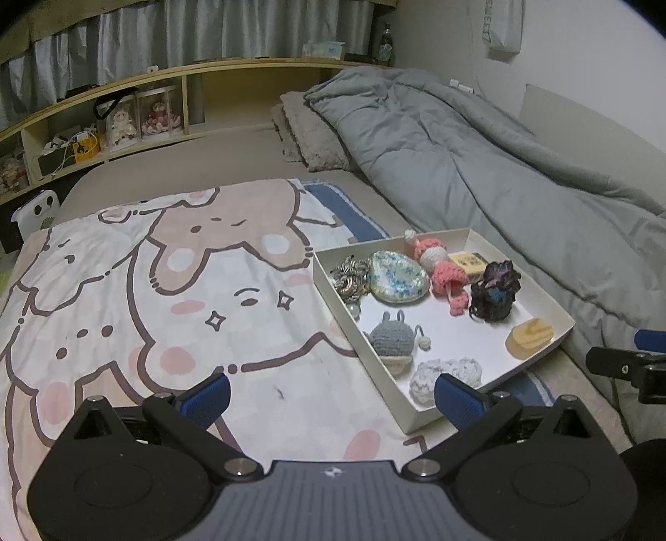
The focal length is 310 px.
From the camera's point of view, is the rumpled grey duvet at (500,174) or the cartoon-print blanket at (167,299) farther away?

The rumpled grey duvet

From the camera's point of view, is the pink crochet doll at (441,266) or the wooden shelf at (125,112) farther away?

The wooden shelf

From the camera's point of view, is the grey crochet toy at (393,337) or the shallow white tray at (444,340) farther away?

The shallow white tray

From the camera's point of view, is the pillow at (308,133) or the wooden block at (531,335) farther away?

The pillow

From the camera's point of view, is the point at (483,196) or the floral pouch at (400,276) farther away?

The point at (483,196)

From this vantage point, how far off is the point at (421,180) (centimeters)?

~63.2 centimeters

